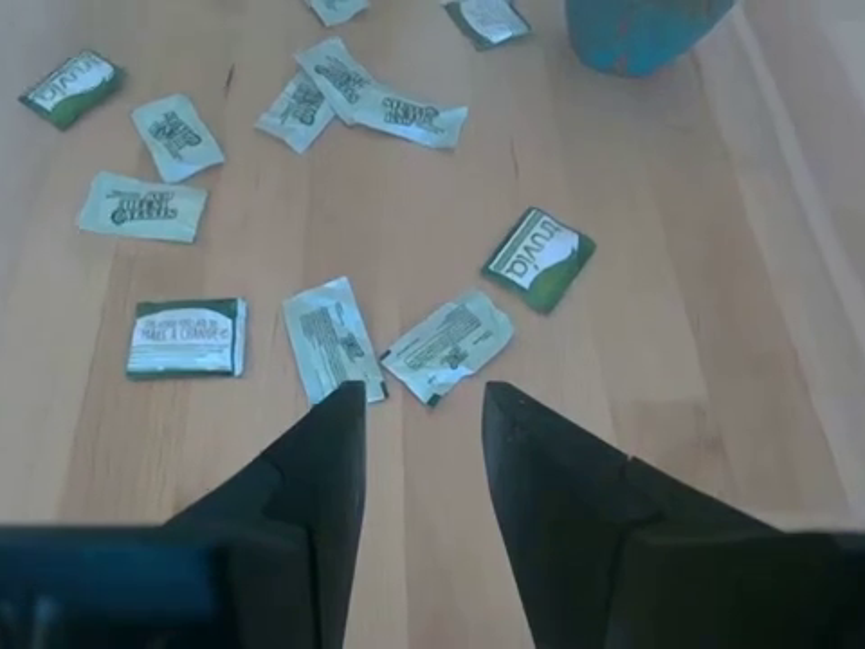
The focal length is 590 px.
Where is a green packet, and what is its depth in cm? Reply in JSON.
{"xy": [541, 255], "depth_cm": 29.5}
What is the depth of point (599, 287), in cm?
29.0
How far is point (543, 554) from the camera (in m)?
0.078
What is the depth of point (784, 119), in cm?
34.5
